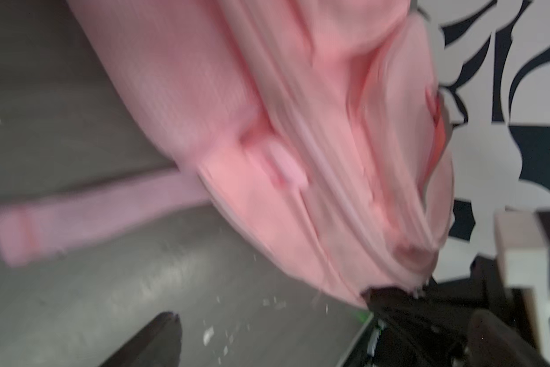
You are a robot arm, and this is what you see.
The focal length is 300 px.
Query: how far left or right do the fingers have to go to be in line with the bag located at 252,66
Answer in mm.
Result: left by 31 mm
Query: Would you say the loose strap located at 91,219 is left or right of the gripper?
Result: left
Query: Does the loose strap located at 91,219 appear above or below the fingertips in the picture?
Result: above
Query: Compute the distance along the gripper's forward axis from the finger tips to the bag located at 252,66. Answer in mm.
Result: 94 mm
